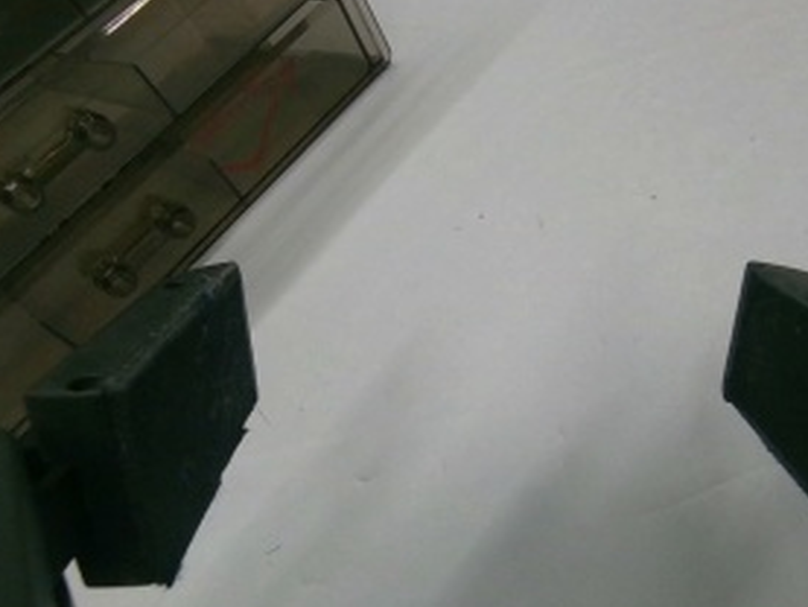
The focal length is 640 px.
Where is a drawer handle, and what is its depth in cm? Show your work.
Position in the image: (91, 132)
Endpoints: (8, 206), (105, 117)
Size in the image = √((105 − 8)² + (206 − 117)²) = 132 px
Actual size ≈ 3.5 cm
Distance from the camera = focal length × actual size / size in the image = 640 × 3.5 / 132 = 17.0 cm
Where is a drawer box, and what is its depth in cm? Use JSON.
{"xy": [42, 156], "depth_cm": 16.9}
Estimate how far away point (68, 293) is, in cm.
18.6
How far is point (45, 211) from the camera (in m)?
0.174
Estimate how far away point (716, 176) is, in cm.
15.5
